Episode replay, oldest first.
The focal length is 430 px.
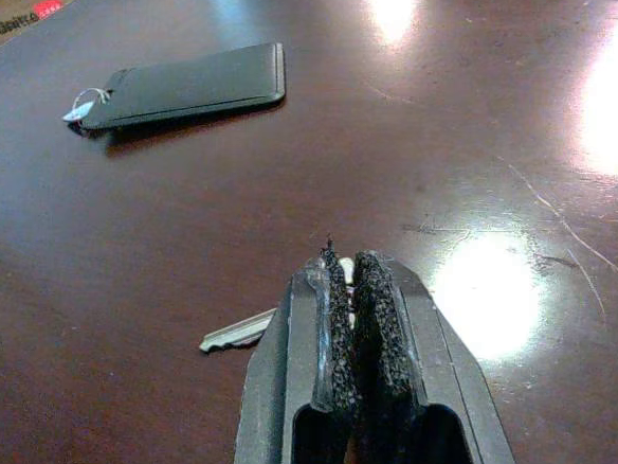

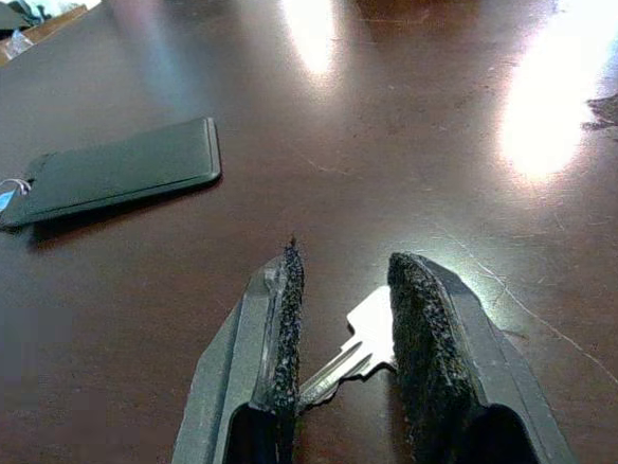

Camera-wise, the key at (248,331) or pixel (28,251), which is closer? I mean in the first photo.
key at (248,331)
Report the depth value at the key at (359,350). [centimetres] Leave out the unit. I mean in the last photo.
13.1
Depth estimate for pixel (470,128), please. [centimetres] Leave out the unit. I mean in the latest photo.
19.9
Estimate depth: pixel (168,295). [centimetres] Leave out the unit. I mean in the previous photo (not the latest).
14.9
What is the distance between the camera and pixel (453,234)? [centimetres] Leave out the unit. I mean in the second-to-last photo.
13.9
